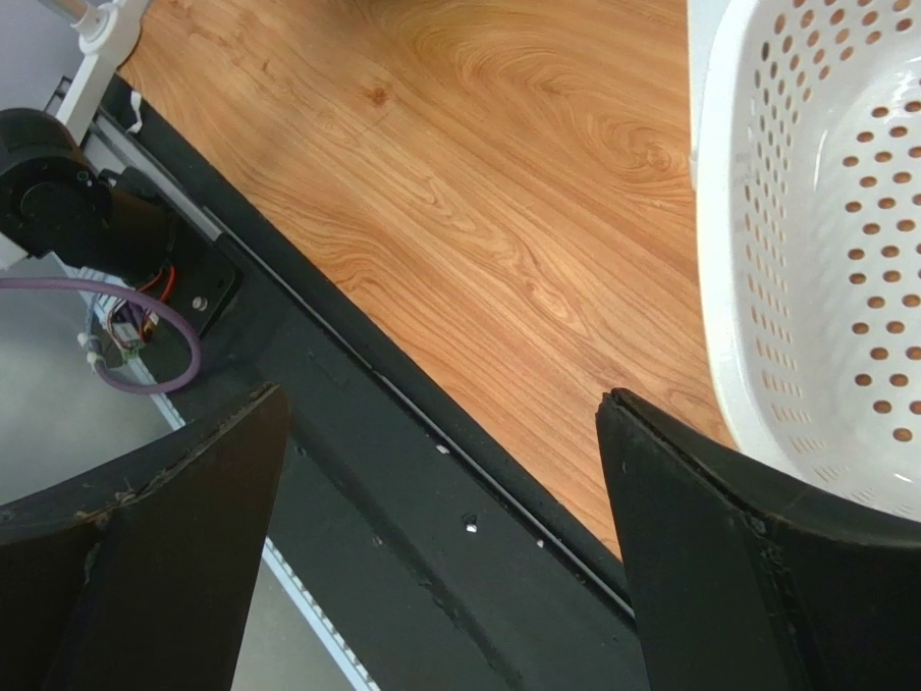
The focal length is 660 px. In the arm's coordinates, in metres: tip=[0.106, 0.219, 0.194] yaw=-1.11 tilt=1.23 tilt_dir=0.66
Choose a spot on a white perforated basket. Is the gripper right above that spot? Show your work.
White perforated basket: pixel (899, 137)
Spot straight below the gripper: (637, 458)
Gap right in the picture ~ 0.124 m
Gap up in the picture ~ 0.127 m
Picture right, in the arm's axes = (cos(yaw), sin(yaw)) = (cos(-1.11), sin(-1.11)) = (0.445, -0.896)
Picture up, in the arm's axes = (-sin(yaw), cos(yaw)) = (0.896, 0.445)
Move = gap right * picture right + gap up * picture up = 0.124 * (0.445, -0.896) + 0.127 * (0.896, 0.445) = (0.169, -0.055) m
Goal = tip + move = (0.106, 0.219) + (0.169, -0.055) = (0.275, 0.164) m
Distance to move = sqrt(0.169**2 + (-0.055)**2) = 0.178 m
Lined up (within 0.02 m)? 0.178 >= 0.02, so no
